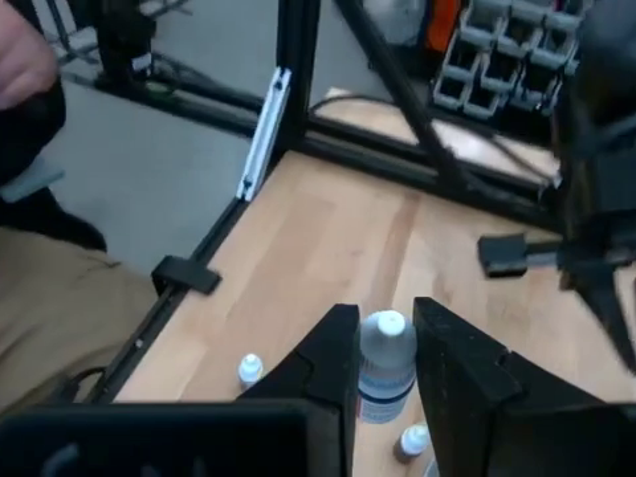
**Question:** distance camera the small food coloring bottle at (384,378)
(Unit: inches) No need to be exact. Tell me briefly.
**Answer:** Somewhere near 4 inches.

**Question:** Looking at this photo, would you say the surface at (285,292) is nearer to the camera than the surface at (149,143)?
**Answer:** Yes.

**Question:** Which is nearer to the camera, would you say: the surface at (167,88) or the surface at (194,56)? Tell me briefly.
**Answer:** It looks like the surface at (167,88) is nearer.

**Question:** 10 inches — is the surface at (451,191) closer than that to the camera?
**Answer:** No.

